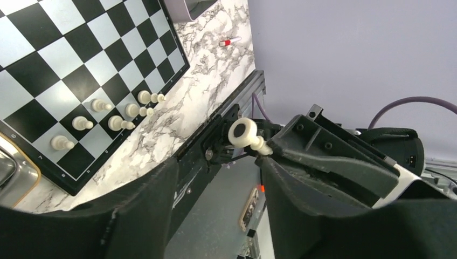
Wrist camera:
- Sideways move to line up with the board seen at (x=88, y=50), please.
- 6.1 inches to the left.
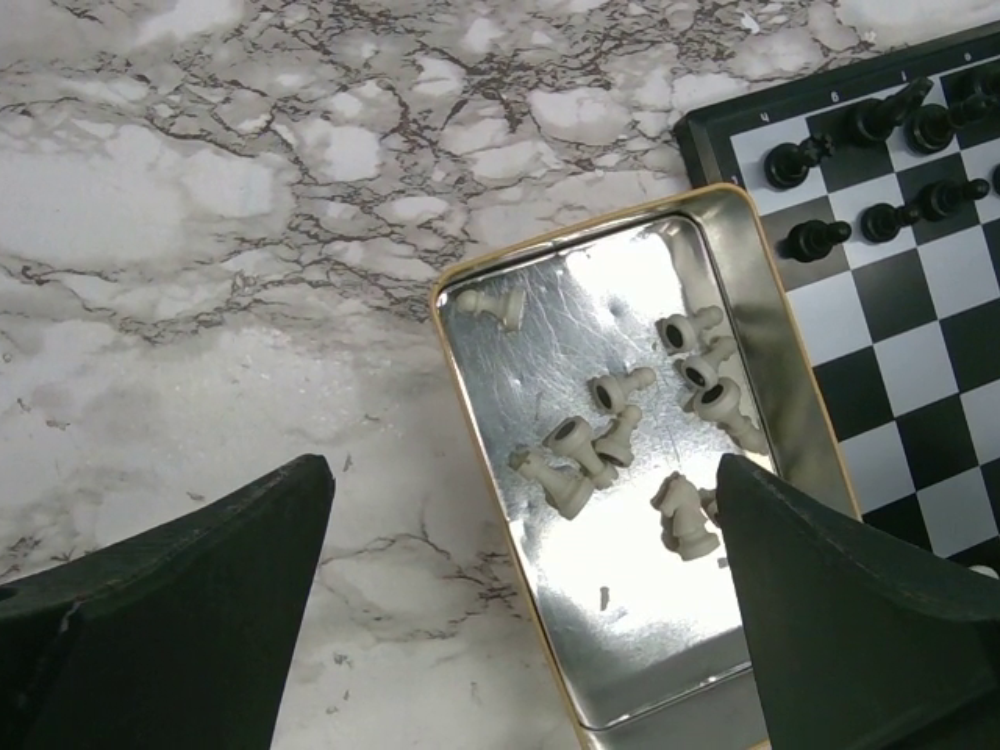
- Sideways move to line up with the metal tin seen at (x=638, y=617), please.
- 1.6 inches to the right.
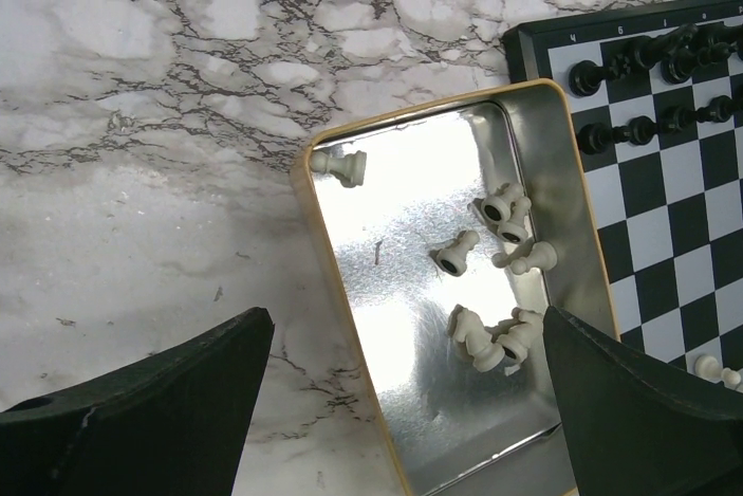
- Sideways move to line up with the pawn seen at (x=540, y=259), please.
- 2.6 inches to the right.
